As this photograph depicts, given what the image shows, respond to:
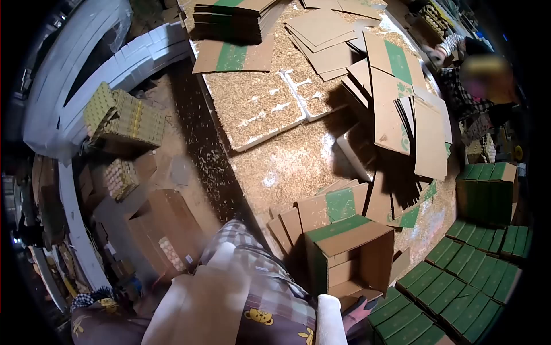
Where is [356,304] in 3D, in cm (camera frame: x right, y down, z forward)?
(22.2, 34.4, 32.5)

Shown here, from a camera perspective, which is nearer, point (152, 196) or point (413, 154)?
point (413, 154)

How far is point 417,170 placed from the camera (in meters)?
0.35

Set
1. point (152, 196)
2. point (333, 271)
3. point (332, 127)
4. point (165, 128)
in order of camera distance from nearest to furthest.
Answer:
1. point (333, 271)
2. point (332, 127)
3. point (152, 196)
4. point (165, 128)

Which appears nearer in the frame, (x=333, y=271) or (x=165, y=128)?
(x=333, y=271)

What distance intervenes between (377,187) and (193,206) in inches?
50.16

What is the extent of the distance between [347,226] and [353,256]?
0.538 ft

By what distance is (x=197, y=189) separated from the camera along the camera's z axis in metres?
1.29

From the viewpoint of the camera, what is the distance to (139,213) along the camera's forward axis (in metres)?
0.94

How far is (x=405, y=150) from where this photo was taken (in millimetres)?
380

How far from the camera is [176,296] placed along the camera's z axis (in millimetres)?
142

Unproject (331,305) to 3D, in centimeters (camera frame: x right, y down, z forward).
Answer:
(9.9, 22.0, 22.0)

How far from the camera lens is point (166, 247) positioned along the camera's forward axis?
1.03 m

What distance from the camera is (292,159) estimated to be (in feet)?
1.89

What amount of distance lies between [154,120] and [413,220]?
1.72 meters

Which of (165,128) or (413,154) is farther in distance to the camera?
(165,128)

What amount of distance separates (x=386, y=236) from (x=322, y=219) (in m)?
0.21

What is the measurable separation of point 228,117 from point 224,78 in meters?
0.14

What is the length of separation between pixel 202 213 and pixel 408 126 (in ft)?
4.59

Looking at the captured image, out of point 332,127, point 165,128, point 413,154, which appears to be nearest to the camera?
point 413,154

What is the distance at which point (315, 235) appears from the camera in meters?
0.45

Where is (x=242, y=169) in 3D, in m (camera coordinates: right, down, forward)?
(-0.094, -0.010, 0.558)

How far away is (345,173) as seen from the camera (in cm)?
57.5
